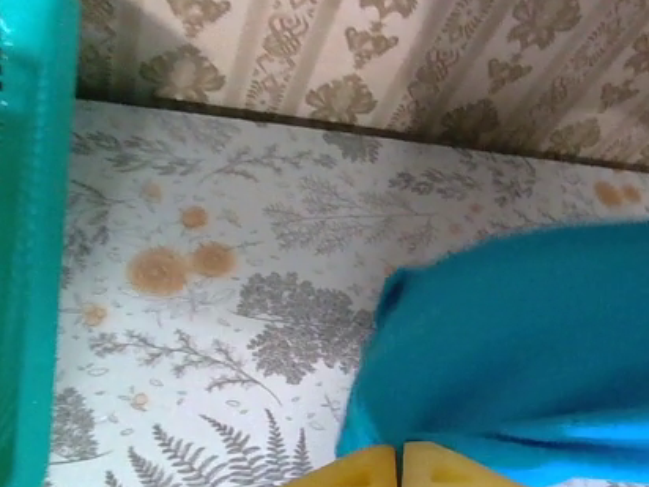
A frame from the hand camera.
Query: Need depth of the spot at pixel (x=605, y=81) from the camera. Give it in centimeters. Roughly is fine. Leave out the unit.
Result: 59
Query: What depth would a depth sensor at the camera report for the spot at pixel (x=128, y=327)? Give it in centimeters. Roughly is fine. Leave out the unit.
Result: 43
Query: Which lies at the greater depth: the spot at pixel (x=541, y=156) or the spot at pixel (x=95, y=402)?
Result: spot at pixel (x=541, y=156)
